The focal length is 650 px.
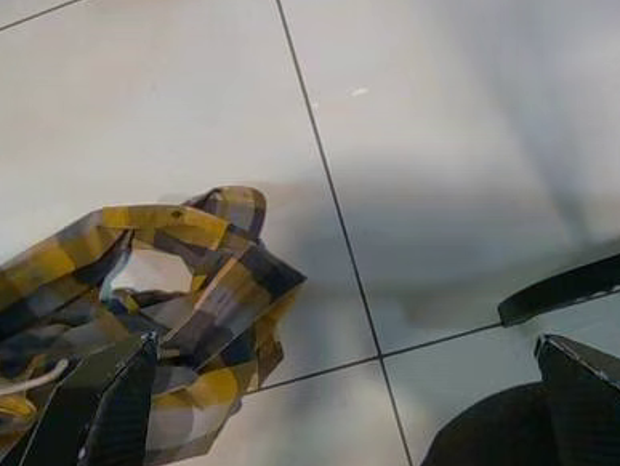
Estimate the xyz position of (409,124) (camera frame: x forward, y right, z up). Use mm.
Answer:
(771, 116, 128)

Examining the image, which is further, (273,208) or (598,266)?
(273,208)

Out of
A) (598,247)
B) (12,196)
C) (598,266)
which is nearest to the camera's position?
(598,266)

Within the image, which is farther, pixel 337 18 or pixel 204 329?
pixel 337 18

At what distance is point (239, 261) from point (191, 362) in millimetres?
118

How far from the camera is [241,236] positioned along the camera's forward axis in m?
0.758

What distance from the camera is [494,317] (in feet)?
2.297

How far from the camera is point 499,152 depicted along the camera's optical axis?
74.6 cm

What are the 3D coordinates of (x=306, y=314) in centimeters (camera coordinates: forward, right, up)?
(73.8, -0.4, -9.3)

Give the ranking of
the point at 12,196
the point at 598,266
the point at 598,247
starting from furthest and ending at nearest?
the point at 12,196 → the point at 598,247 → the point at 598,266

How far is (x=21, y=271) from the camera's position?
2.215ft

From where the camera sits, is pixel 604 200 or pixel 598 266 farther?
pixel 604 200

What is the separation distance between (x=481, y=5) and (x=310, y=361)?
18.50 inches

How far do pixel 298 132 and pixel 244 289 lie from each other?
22.7 cm

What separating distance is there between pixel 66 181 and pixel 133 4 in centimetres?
25.5

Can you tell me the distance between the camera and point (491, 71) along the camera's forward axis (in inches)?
30.36

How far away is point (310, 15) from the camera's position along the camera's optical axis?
82.6 centimetres

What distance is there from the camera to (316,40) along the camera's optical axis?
816 mm

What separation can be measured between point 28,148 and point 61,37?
159 millimetres

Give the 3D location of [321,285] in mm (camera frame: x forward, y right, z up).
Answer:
(744, 13, -60)

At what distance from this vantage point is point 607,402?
85mm

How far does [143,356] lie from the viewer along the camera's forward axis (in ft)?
0.339

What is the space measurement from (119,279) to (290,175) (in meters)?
0.244
